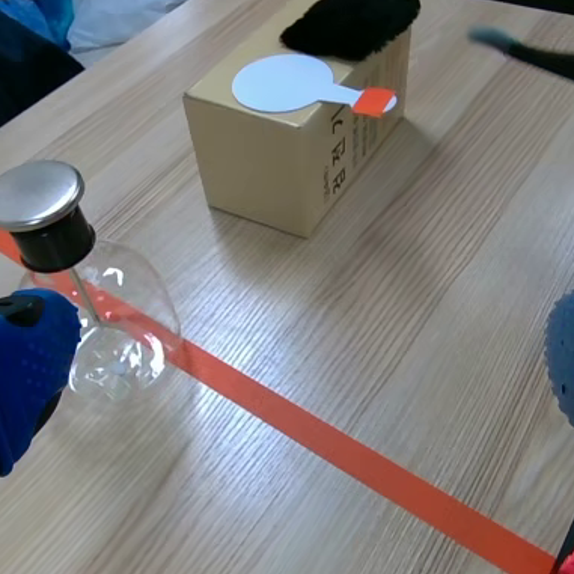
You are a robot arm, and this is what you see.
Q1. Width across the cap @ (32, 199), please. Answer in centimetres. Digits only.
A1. 5.5

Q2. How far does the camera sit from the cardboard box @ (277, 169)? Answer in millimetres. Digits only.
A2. 412

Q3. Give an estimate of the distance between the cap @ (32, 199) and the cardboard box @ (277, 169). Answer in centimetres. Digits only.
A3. 18.3

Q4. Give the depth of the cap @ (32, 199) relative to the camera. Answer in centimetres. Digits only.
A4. 28.0

